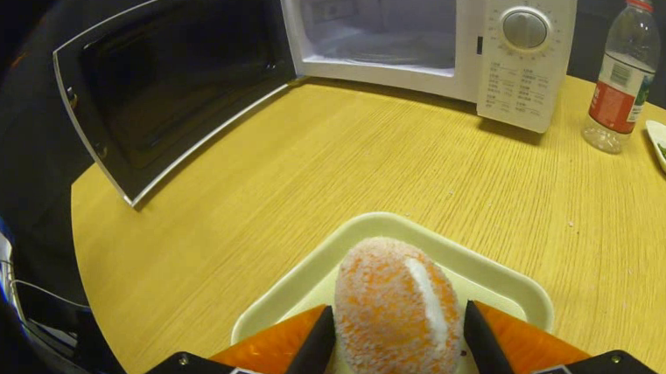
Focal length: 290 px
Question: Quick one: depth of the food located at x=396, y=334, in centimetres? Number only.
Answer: 9.8

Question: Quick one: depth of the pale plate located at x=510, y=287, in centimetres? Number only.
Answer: 12.9

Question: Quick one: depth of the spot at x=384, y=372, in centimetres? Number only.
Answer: 9.1

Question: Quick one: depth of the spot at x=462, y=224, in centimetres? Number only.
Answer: 17.7

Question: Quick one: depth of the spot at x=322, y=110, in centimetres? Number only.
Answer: 34.8

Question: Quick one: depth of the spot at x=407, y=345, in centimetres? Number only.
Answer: 9.3

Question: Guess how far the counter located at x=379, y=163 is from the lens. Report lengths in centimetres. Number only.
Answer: 24.4

